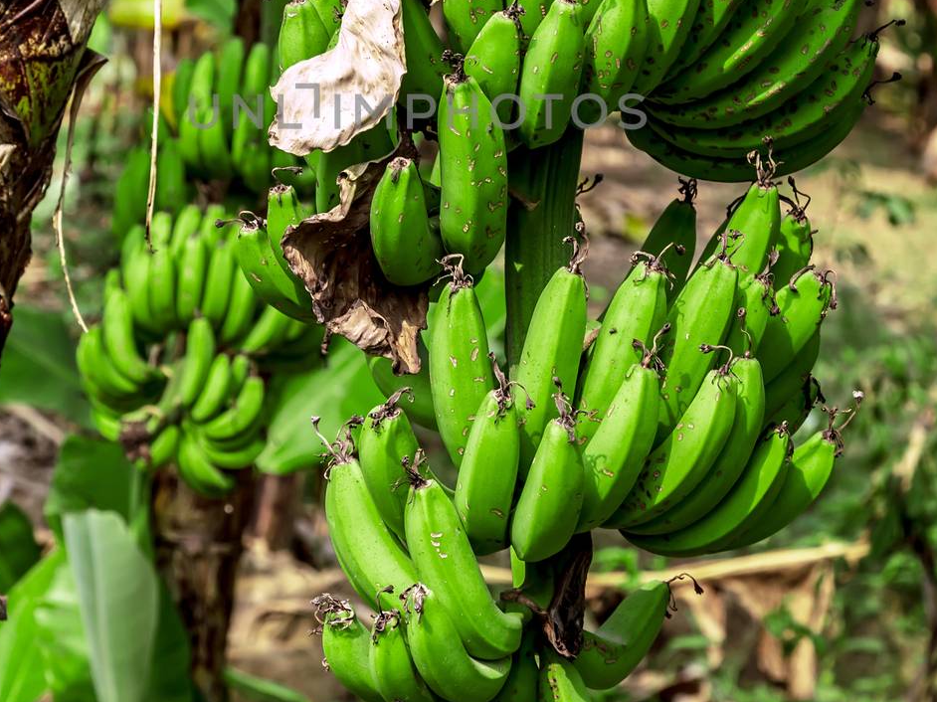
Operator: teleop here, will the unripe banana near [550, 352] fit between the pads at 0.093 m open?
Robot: yes
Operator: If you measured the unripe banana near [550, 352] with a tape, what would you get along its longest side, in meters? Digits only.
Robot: 0.17
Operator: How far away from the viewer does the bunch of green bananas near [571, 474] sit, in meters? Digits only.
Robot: 1.49
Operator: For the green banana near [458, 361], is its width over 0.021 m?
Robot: yes
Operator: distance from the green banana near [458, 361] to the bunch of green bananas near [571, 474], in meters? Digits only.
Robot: 0.13
